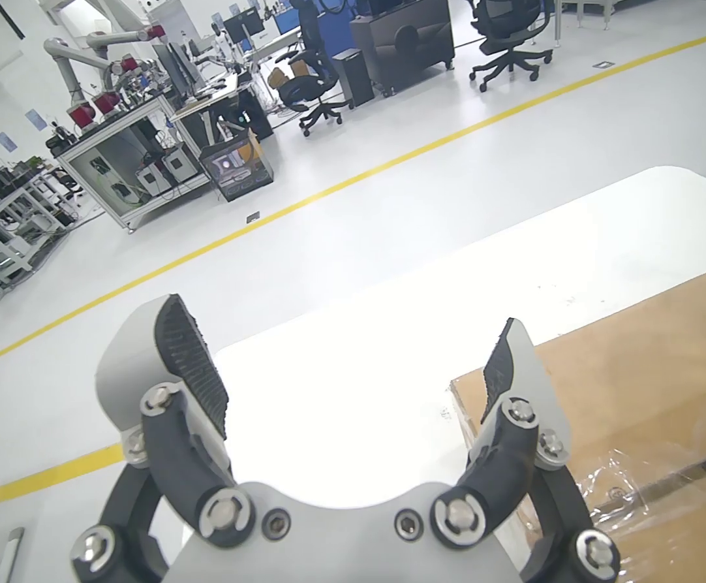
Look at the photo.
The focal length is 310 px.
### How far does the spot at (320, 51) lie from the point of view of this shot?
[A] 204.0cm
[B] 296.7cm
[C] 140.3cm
[B] 296.7cm

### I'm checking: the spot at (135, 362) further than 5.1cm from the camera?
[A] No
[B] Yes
[B] Yes

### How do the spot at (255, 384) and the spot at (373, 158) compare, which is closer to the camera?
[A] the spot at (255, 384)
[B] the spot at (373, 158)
[A] the spot at (255, 384)

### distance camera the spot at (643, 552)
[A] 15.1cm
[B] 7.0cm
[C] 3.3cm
[A] 15.1cm

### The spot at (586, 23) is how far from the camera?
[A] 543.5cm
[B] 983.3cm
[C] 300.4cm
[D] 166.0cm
[C] 300.4cm

